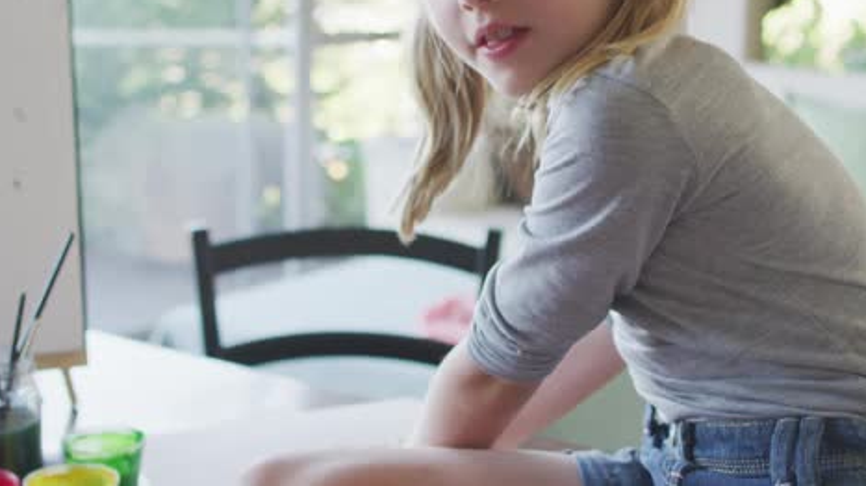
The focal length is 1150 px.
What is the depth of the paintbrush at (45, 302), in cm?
90.7
